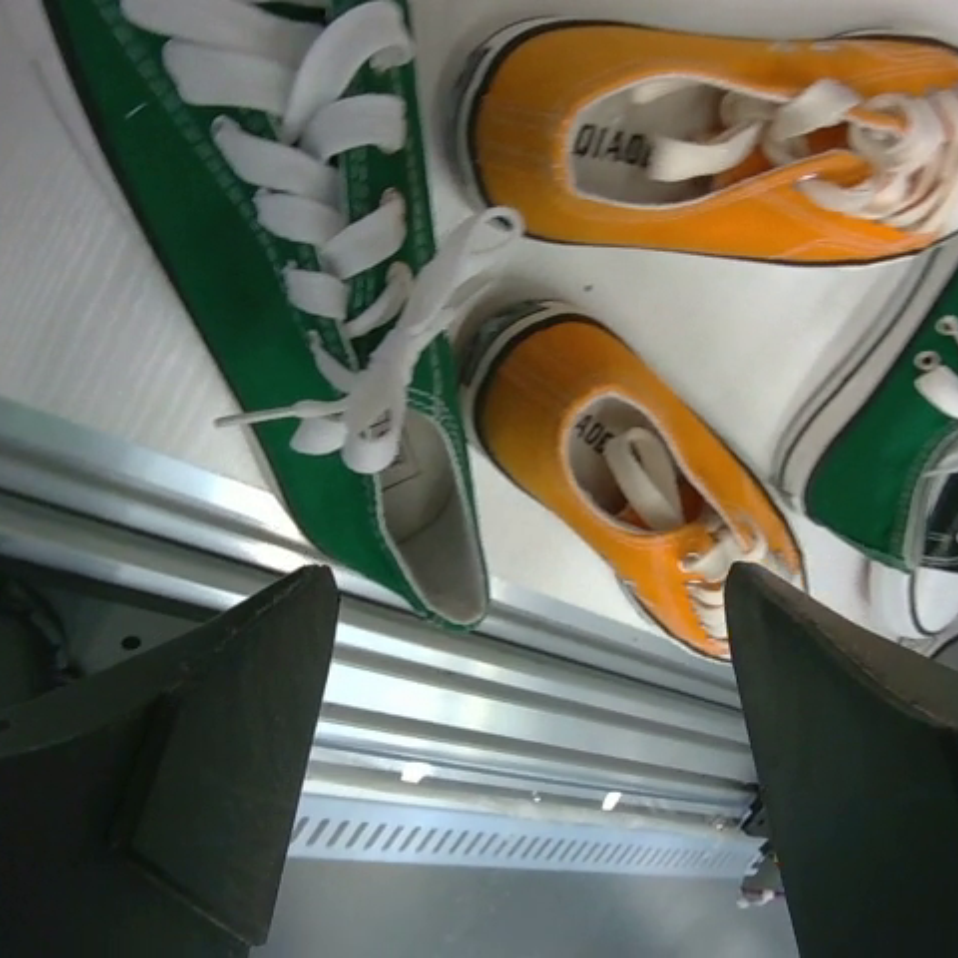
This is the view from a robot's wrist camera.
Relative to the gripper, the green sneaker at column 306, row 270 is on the left.
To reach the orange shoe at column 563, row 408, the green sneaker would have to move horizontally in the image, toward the right.
